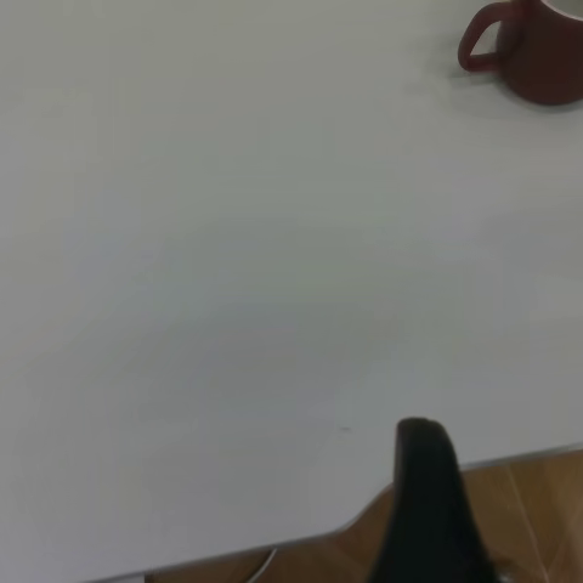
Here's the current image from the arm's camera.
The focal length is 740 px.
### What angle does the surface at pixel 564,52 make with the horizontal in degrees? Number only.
90

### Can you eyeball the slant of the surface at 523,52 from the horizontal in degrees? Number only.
89

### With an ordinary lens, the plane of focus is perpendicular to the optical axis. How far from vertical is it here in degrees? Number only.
64

